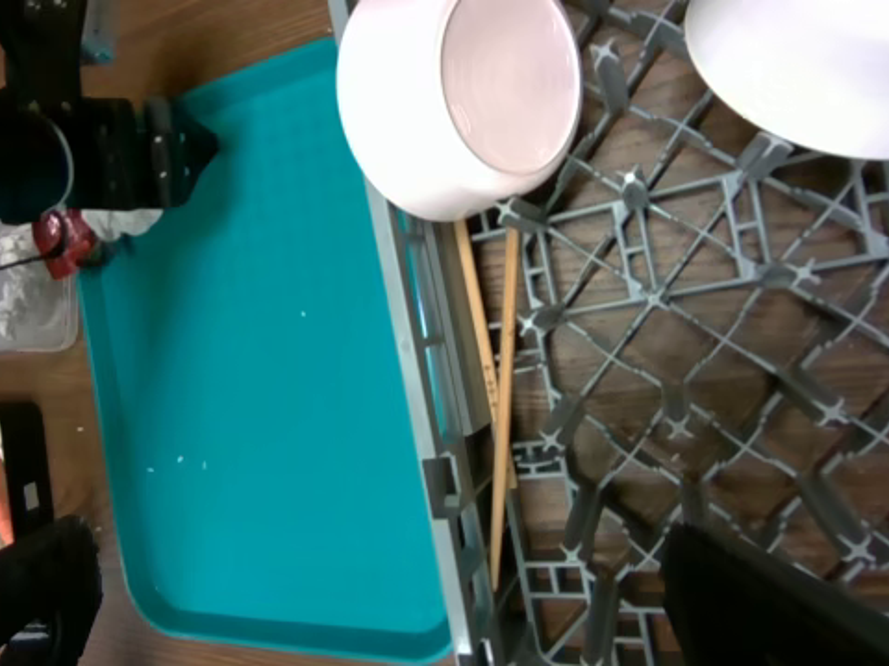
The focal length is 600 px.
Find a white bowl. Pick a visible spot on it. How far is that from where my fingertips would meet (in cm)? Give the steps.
Where the fingertips would meet: at (380, 550), depth ≈ 9.5 cm
White bowl: at (458, 67), depth ≈ 23.6 cm
Ahead = object depth - fingertip depth = 23.6 - 9.5 = 14.1 cm
Right of the fingertips ≈ 3.0 cm
Down from the fingertips ≈ -13.8 cm
Straight-line distance = √(ahead² + right² + down²) = √(14.1² + 3.0² + (-13.8)²) = 20.0 cm
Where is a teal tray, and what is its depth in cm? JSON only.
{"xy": [269, 505], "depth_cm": 44.5}
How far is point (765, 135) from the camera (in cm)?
22.4
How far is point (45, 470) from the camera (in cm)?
55.3
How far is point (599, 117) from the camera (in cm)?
32.3
